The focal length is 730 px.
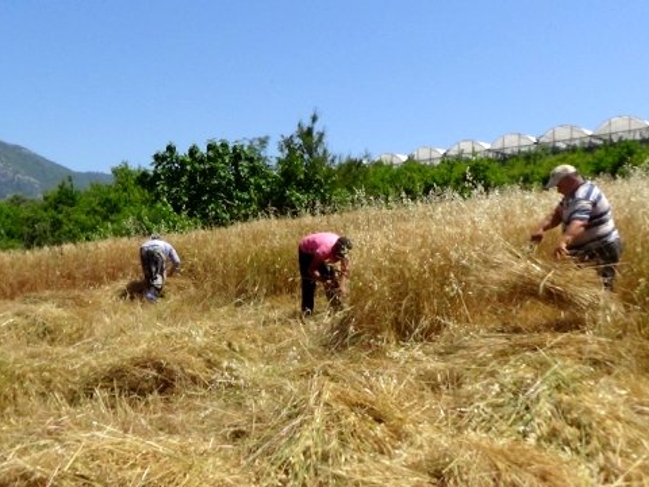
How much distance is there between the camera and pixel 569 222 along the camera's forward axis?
213 inches

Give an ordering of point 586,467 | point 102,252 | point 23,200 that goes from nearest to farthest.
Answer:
1. point 586,467
2. point 102,252
3. point 23,200

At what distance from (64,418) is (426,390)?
1.95 m

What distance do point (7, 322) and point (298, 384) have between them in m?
5.34

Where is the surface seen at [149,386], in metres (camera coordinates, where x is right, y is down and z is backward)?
(-1.18, 0.96, -4.88)

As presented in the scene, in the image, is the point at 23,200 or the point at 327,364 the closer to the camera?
the point at 327,364

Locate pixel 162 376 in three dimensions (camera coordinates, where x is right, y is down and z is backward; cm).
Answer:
(-110, 91, -494)

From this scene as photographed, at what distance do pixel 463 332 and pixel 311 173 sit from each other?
19940mm

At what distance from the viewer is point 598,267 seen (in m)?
4.91

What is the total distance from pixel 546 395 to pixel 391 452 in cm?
86

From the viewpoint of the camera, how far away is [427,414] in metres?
3.61

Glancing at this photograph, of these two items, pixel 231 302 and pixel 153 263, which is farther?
pixel 153 263

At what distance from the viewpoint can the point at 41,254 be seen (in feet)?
49.6

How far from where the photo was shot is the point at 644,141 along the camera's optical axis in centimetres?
4621

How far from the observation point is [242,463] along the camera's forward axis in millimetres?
3218

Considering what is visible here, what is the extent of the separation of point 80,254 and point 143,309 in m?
5.55

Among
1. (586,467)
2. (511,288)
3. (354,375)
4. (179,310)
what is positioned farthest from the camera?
(179,310)

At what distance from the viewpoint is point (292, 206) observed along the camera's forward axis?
2396 centimetres

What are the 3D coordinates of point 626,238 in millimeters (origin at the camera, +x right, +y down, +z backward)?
(2258, -35, -5572)

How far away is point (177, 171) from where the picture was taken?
90.1 feet

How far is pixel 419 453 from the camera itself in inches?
124

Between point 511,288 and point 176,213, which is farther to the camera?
point 176,213

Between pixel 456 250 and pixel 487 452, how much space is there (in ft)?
8.28
